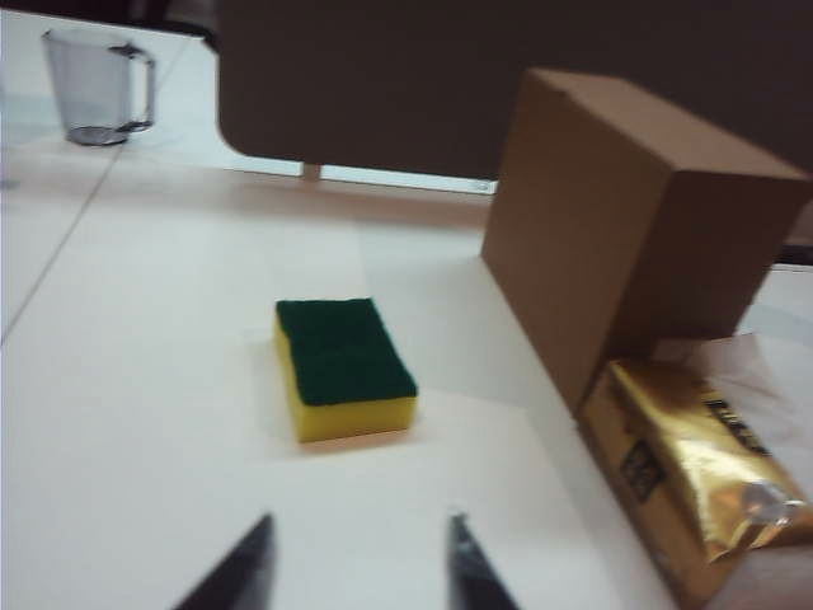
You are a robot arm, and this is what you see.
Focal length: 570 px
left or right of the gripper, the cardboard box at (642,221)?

right

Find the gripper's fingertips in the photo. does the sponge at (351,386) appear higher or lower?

higher

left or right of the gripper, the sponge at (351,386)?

left

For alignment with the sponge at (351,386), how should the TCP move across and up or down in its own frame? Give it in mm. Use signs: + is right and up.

(-31, -122)

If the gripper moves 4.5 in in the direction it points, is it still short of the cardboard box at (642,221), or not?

yes

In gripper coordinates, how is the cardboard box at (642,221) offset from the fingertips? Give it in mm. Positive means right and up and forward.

(131, -35, 240)

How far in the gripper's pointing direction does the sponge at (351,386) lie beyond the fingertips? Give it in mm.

203

